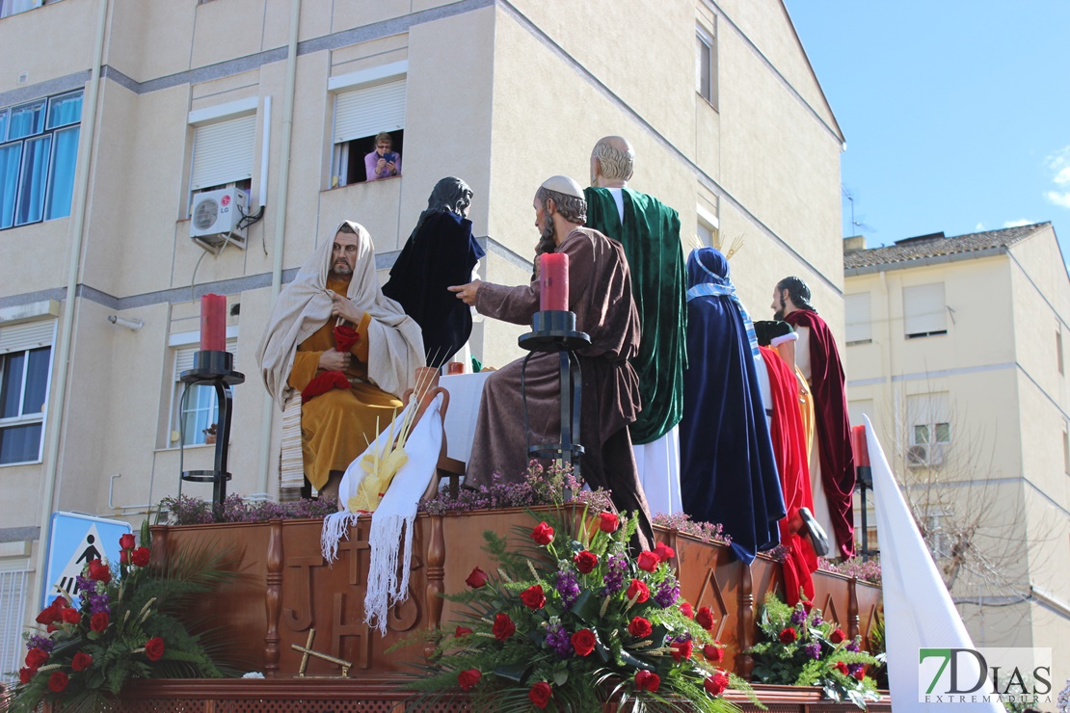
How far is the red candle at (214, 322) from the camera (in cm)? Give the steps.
Edges: (214, 293), (212, 350)
Physical size ≈ 29.8 cm
Size in the image = √((214 − 212)² + (350 − 293)²) = 57 px
Focal length ≈ 1310 px
Depth = focal length × physical size ÷ size in the image = 1310 × 29.8 ÷ 57 = 684.9 cm
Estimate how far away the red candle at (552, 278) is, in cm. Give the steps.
Edges: (554, 252), (554, 310)
Physical size ≈ 24.2 cm
Size in the image = 310 − 252 = 58 px
Depth = focal length × physical size ÷ size in the image = 1310 × 24.2 ÷ 58 = 546.6 cm
